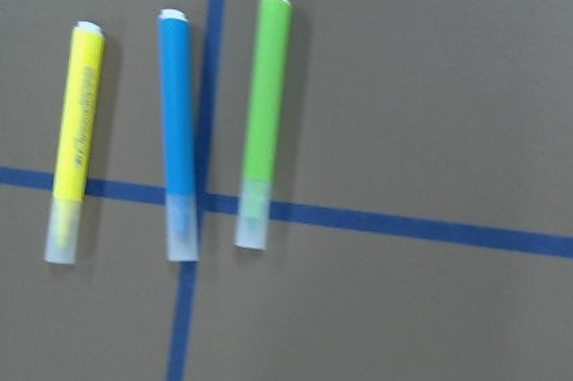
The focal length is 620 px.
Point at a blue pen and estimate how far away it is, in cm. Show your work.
Pixel: (175, 53)
Edge pixels: (173, 9), (183, 261)
Apparent span = sqrt((183 - 173)^2 + (261 - 9)^2) = 252 px
Real span: about 13.4 cm
Distance = focal length * real span / apparent span = 620 * 13.4 / 252 = 33.0 cm
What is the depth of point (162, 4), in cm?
34.6
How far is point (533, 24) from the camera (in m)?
0.304
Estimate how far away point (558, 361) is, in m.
0.296
